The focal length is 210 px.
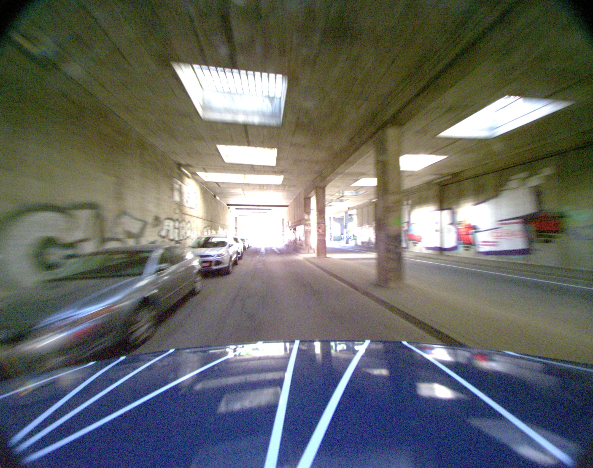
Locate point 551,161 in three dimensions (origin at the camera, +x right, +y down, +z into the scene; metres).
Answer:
(10.19, -3.00, 8.38)

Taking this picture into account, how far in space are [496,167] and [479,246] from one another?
4043 millimetres

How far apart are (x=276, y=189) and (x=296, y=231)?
5.67m

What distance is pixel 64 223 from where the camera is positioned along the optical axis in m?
4.35

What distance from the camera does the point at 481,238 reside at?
11124 mm

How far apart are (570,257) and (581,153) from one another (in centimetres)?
384

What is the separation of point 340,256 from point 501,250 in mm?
8579

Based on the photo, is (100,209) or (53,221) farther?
(100,209)

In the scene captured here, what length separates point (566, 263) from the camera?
8.00m

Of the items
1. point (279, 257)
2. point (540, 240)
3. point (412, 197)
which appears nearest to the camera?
point (540, 240)

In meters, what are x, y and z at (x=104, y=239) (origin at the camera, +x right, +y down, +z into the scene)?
(-5.03, 0.09, 5.43)

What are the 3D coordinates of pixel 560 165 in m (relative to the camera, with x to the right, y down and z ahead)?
(10.23, -2.77, 8.11)

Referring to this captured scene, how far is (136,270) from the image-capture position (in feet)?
16.8

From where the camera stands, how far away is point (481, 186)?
11.1m

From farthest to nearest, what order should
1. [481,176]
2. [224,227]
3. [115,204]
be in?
[224,227] > [481,176] > [115,204]

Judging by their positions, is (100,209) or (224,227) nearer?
(100,209)

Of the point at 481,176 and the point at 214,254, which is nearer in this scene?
the point at 214,254

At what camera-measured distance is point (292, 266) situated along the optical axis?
35.2 ft

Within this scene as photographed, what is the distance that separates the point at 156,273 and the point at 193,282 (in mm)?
1690

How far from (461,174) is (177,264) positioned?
1470cm

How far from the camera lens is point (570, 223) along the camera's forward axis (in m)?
7.88

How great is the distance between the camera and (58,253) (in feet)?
13.8

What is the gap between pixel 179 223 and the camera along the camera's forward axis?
1015 cm
